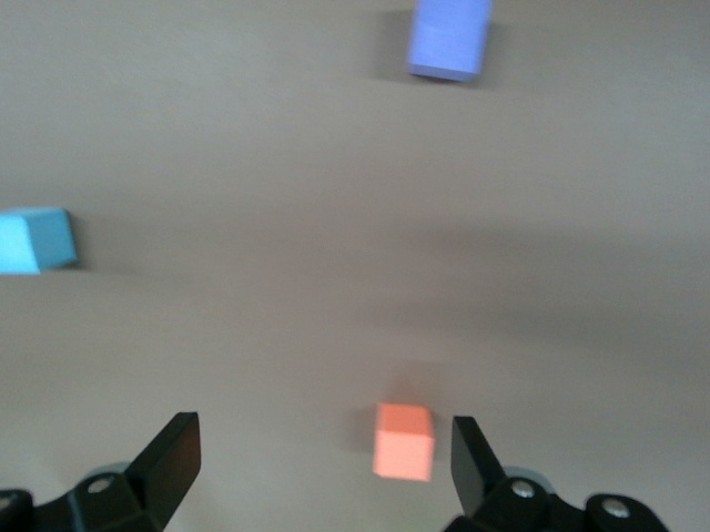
Query: If you removed whichever of the orange block at pixel column 403, row 440 or the blue block at pixel column 37, row 239 is further left in the image, which would remain?
Result: the orange block
Query: Someone told to hand over the left one of the blue block at pixel column 37, row 239 and the purple block at pixel column 450, row 39, as seen in this photo, gives the blue block at pixel column 37, row 239. Was that wrong?
Result: no
